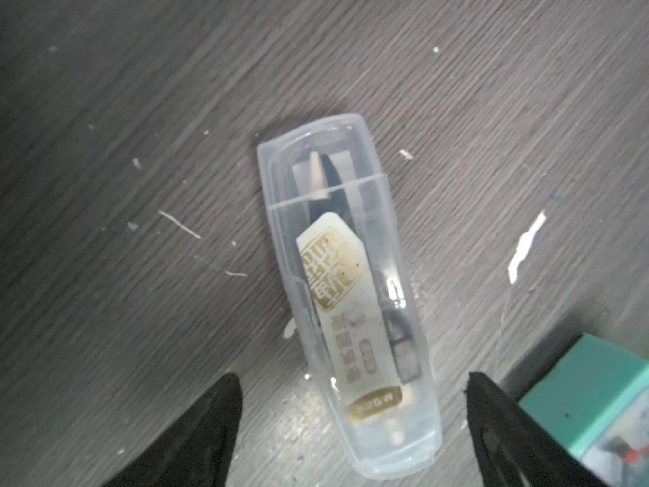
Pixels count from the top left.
**How far must I translate sideways so my jaws align with the mint-green clock seen at 611,408 (centimetres)?**
It comes to 10.8 cm right.

**What's the forward offset of the mint-green clock seen at 611,408 from the fingertips along the tool axis (centimetres)?**
The mint-green clock seen at 611,408 is 0.8 cm ahead.

